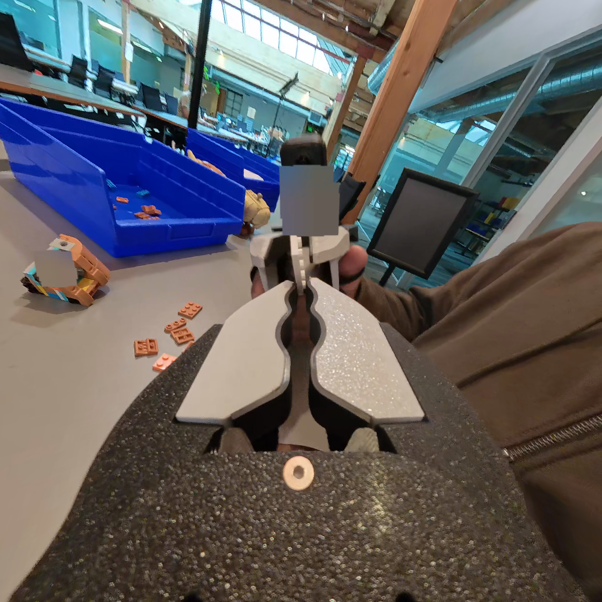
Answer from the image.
I need to know which of the tan model at (256, 208) and point (543, 125) is farther from the camera.
Answer: point (543, 125)
What's the distance from my viewpoint to point (597, 9) in centimetres? A rough figure will do. Digits only.
Answer: 184
I need to know which of the grey table at (65, 391) and point (544, 92) is farther from the camera.
Answer: point (544, 92)
What depth would a depth sensor at the camera report for the brown sleeve at (488, 309) in centimetres? A rough figure will do. Digits only.
Answer: 30
Need depth of point (210, 494) from the camera. (in centimetres) A rough figure will do. Digits only.
Answer: 5
If I drew a straight line from the tan model at (256, 208) to point (390, 13), how long would it be in centimetres? A rough figure will do. Digits only.
Answer: 625
What depth does the camera see point (444, 194) at in centimetres? A rough figure will do. Digits only.
Answer: 81
Tell me how far into the scene point (390, 13) sits, measured from the camera. (in centimetres) A rough figure will do. Digits only.
Answer: 429
